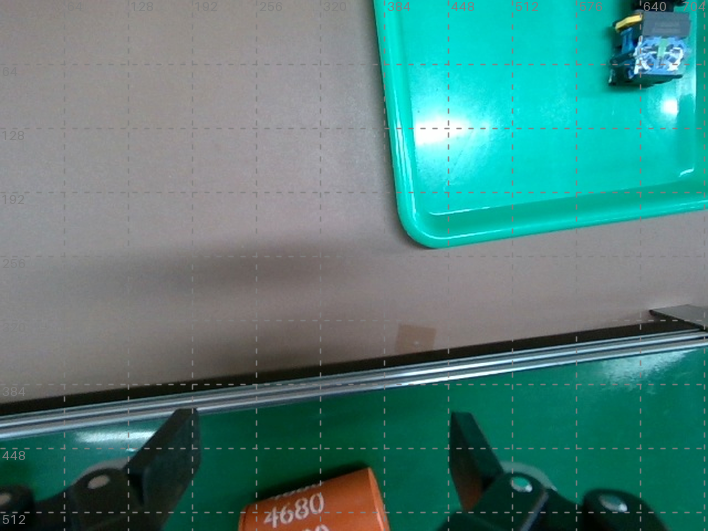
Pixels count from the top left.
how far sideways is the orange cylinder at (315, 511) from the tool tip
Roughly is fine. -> 12 millimeters to the left
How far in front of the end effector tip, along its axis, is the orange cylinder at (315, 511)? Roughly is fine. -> 69 millimeters
